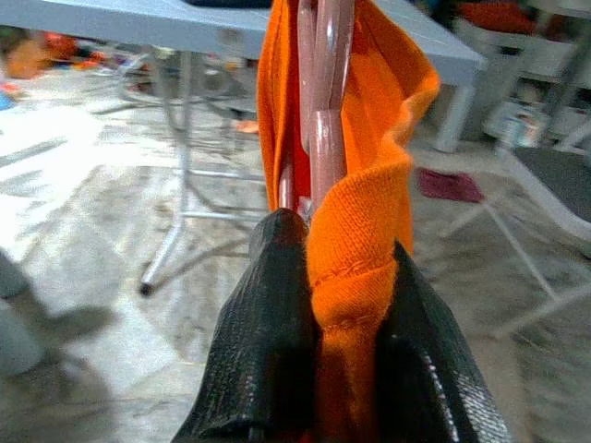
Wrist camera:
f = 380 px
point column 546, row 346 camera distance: 1.048 m
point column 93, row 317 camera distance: 0.942 m
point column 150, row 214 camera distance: 1.244 m
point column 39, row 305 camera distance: 0.951 m
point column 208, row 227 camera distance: 1.229 m
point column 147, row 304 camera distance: 0.984 m
